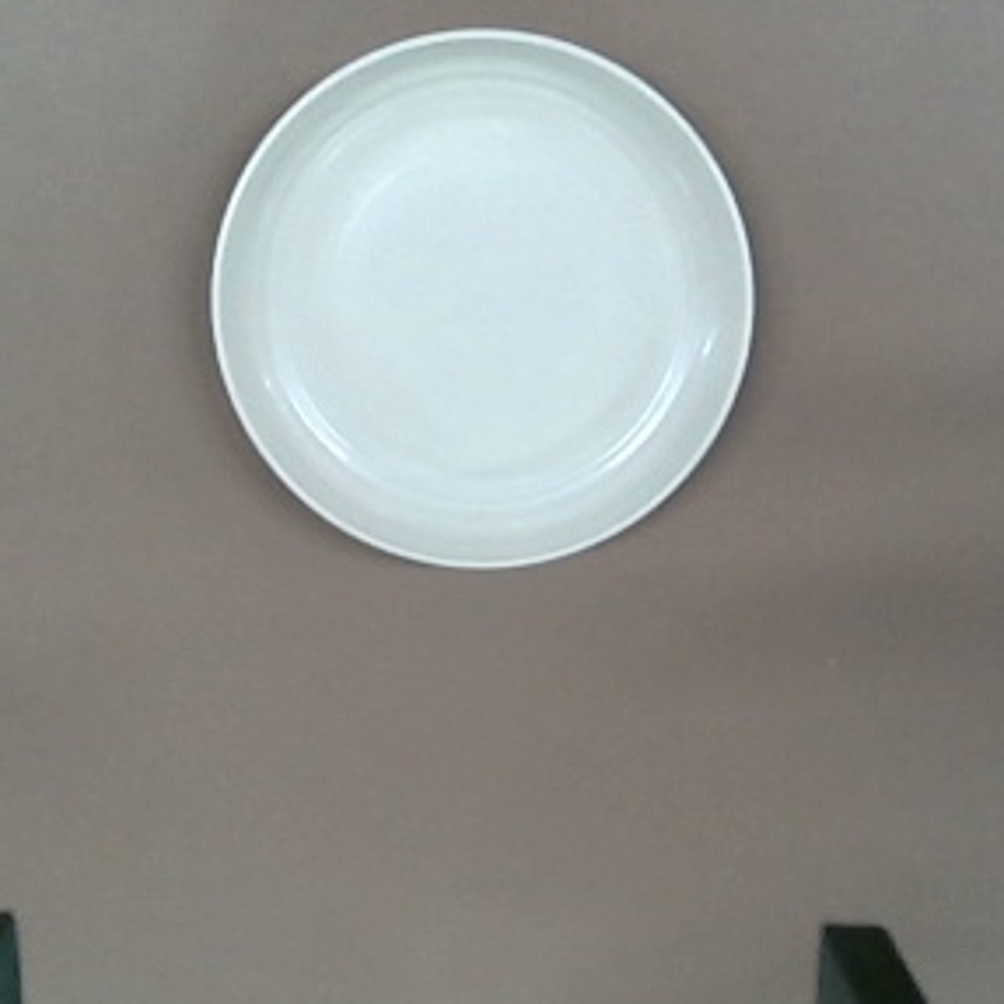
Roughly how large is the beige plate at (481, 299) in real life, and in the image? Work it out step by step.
Real size ≈ 19.9 cm
Opposite edges: (211, 299), (753, 299)
Apparent size = 753 − 211 = 542 px
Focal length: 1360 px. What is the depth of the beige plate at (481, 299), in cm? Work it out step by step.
Depth = focal length × real size / apparent size = 1360 × 19.9 / 542 = 49.9 cm
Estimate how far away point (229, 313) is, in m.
0.497
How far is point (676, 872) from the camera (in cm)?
58.0
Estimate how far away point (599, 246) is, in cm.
51.2
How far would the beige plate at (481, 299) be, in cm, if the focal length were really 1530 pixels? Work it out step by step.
Depth = focal length × real size / apparent size = 1530 × 19.9 / 542 = 56.2 cm
